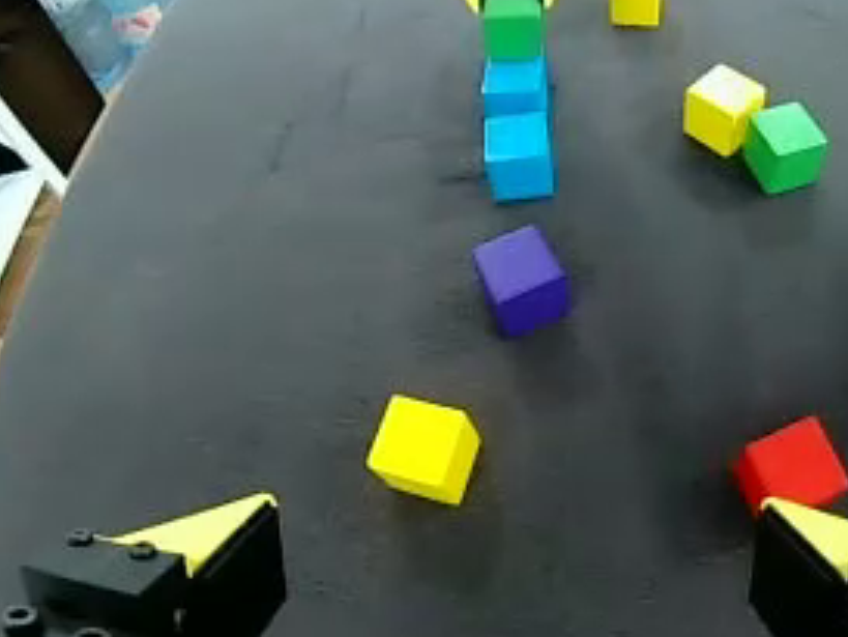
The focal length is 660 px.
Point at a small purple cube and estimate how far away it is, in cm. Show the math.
Location: (523, 278)
Edges: (505, 234), (541, 323)
Size in the image = √((541 - 505)² + (323 - 234)²) = 96 px
Actual size ≈ 4.0 cm
Distance from the camera = focal length · actual size / size in the image = 660 · 4.0 / 96 = 27.5 cm
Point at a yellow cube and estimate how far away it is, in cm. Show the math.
Location: (427, 442)
Edges: (409, 492), (439, 404)
Size in the image = √((439 - 409)² + (492 - 404)²) = 93 px
Actual size ≈ 3.5 cm
Distance from the camera = focal length · actual size / size in the image = 660 · 3.5 / 93 = 24.8 cm
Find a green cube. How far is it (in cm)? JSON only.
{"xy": [784, 147], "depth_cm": 28.5}
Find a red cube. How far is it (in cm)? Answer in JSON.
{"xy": [790, 464], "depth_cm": 20.8}
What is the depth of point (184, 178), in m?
0.374
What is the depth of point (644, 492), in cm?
23.8
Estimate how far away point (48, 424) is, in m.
0.286
